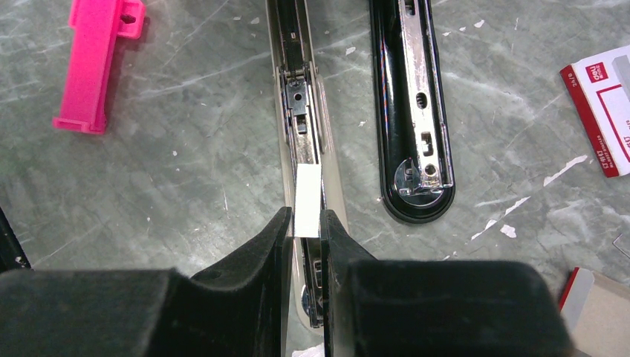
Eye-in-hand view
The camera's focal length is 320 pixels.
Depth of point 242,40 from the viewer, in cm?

Roughly 21.3 cm from the viewpoint.

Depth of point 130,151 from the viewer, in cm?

Roughly 21.0 cm from the viewpoint.

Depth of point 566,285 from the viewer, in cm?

Roughly 17.8 cm from the viewpoint.

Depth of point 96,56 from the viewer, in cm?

Roughly 20.3 cm from the viewpoint.

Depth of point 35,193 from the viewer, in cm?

Roughly 21.2 cm from the viewpoint.

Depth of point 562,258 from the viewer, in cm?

Roughly 18.0 cm from the viewpoint.

